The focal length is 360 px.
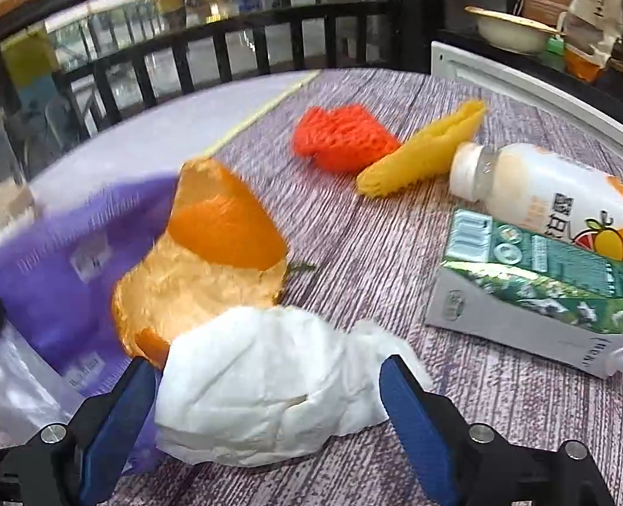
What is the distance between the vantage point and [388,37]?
127.5 cm

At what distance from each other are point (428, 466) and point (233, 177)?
0.410 feet

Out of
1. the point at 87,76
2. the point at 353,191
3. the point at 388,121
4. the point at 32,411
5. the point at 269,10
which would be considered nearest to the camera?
the point at 32,411

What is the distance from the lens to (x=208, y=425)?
106mm

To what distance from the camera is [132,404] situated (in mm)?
89

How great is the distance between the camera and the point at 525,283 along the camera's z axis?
0.135m

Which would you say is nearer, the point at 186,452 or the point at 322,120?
the point at 186,452

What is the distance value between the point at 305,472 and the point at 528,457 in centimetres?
9.4

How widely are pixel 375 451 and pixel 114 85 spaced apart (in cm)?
130.7

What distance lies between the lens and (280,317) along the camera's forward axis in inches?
5.14

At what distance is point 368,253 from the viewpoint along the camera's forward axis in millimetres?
222

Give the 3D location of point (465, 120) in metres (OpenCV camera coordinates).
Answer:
(0.098, -0.084, 0.203)

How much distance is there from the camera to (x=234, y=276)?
145 millimetres

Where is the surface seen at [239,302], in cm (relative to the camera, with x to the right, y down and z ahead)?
(-2.8, 2.0, 14.0)

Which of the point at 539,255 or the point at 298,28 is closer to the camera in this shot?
the point at 539,255

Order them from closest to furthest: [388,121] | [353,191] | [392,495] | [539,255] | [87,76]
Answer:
[392,495] < [539,255] < [353,191] < [388,121] < [87,76]

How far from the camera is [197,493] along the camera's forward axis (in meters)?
0.122

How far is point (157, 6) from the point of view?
3.073ft

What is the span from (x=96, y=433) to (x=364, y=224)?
20.6cm

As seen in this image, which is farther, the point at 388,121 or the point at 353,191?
the point at 388,121

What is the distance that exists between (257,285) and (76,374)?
0.087 metres

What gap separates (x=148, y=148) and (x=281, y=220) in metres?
0.222

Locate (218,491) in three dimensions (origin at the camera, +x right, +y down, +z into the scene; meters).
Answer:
(-0.036, 0.099, 0.124)
